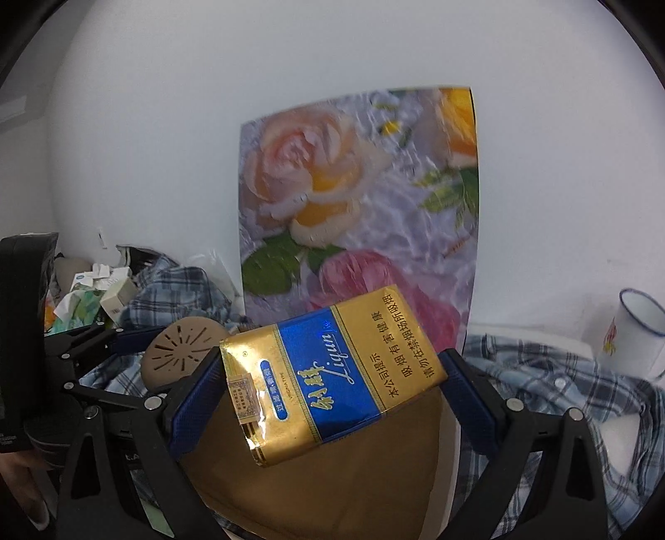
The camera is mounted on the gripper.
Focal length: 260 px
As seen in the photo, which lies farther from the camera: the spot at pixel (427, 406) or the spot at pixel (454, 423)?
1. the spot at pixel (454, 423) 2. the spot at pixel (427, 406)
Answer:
2
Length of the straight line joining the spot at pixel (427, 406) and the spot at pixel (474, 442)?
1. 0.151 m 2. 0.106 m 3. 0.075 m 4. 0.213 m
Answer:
1
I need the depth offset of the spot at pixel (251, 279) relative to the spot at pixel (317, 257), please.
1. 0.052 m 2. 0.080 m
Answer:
1
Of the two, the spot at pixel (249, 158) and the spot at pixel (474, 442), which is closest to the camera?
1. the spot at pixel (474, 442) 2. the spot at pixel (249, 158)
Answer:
1
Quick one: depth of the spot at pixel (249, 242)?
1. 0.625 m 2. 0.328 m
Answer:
2
